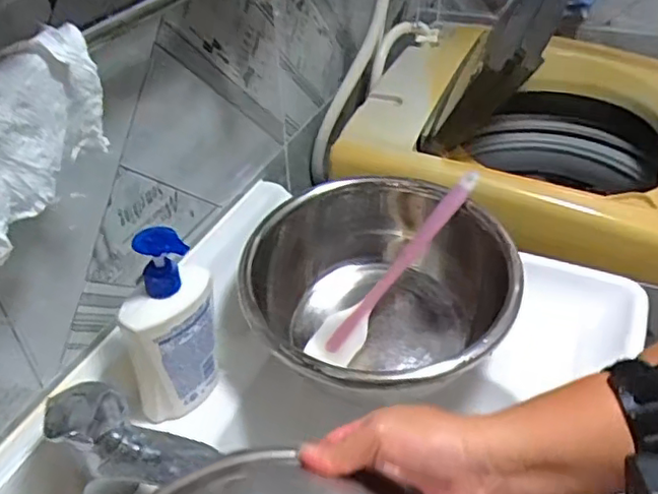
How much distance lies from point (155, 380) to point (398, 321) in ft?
0.894

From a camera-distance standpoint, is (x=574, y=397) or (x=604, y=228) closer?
(x=574, y=397)

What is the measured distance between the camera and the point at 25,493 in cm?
53.6

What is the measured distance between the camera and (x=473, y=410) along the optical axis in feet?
2.205

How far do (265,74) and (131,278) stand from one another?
0.313 metres

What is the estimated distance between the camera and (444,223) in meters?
0.675

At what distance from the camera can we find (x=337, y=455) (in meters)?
0.378

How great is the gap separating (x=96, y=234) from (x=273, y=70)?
13.53 inches

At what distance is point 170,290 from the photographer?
52.7cm

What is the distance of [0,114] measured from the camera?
1.217 feet

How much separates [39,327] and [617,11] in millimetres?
1083

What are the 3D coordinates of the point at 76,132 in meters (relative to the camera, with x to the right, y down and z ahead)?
(-0.174, -0.079, 0.429)

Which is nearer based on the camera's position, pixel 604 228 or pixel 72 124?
pixel 72 124

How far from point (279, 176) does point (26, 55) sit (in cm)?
51.5

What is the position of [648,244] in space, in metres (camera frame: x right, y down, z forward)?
(0.370, -0.003, 0.721)

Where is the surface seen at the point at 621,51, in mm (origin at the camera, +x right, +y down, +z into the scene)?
(516, -345, 1098)

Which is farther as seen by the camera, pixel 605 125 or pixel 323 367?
pixel 605 125

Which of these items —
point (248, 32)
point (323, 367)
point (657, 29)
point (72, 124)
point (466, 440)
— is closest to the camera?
point (466, 440)

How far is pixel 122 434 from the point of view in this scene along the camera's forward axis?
1.652 ft

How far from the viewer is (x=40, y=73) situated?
38.9 centimetres

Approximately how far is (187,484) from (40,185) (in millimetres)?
217

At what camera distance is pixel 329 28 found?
92.4 cm

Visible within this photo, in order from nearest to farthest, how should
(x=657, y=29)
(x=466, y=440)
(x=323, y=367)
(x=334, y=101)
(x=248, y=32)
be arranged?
(x=466, y=440), (x=323, y=367), (x=248, y=32), (x=334, y=101), (x=657, y=29)
